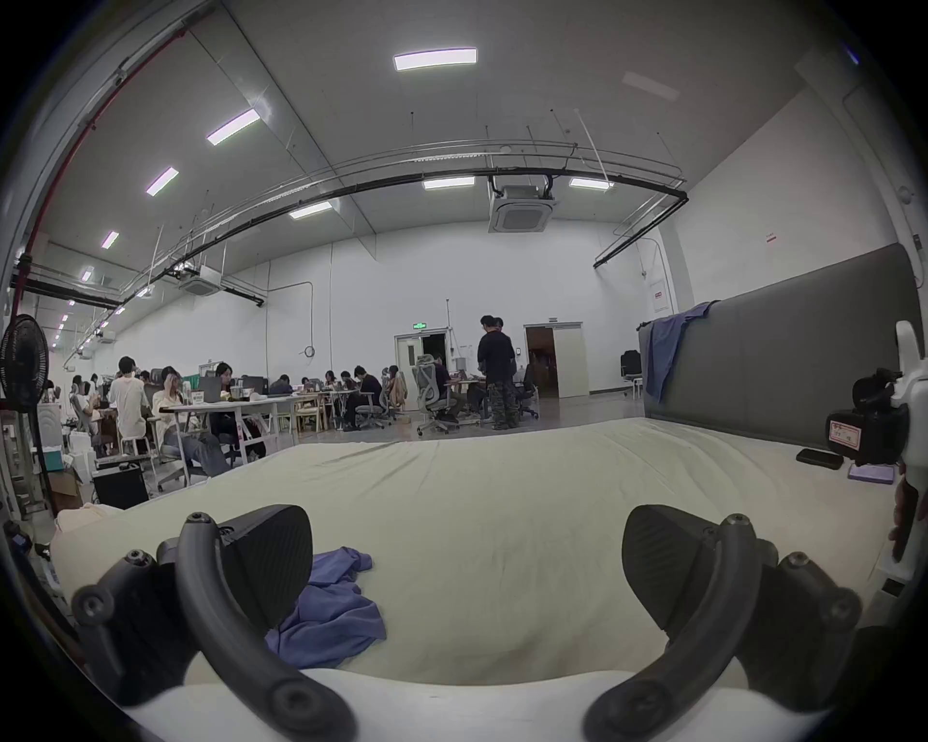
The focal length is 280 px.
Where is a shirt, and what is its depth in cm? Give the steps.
Position in the image: (494, 351)
Edge pixels: (491, 331), (500, 381)
Apparent size = √((500 − 491)² + (381 − 331)²) = 51 px
Actual size ≈ 70.8 cm
Depth = focal length × actual size / apparent size = 280 × 70.8 / 51 = 388.7 cm
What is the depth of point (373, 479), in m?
0.826
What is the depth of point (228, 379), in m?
2.250
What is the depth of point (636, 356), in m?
6.165
